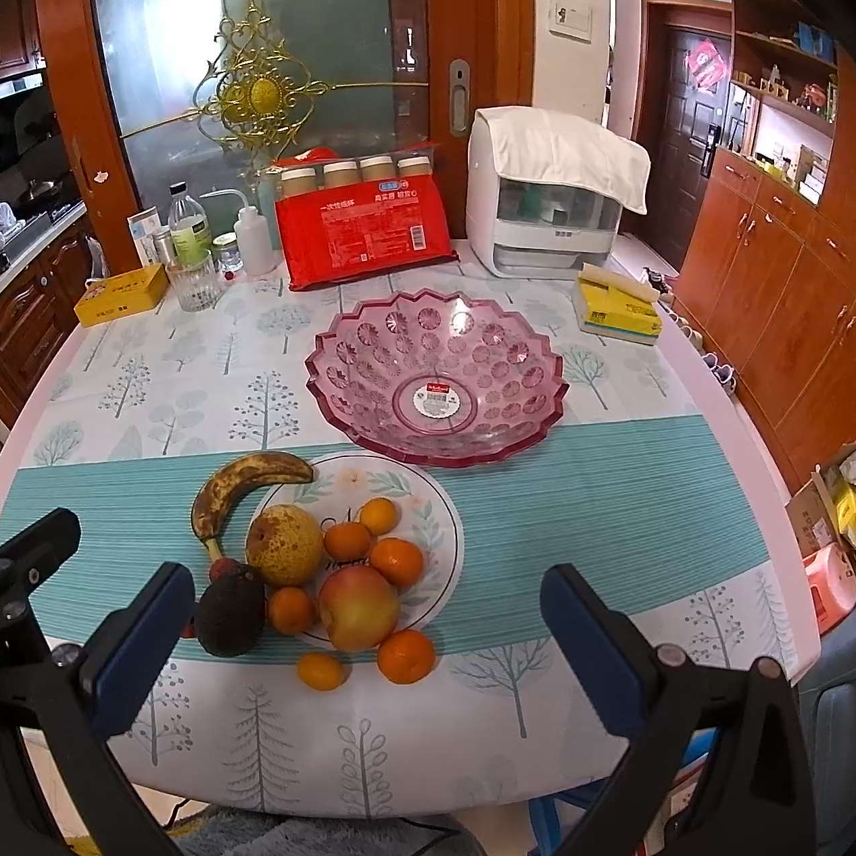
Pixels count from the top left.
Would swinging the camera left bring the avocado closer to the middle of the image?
yes
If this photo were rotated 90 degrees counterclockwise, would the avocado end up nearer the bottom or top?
bottom
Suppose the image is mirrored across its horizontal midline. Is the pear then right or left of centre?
left
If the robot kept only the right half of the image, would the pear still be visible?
no
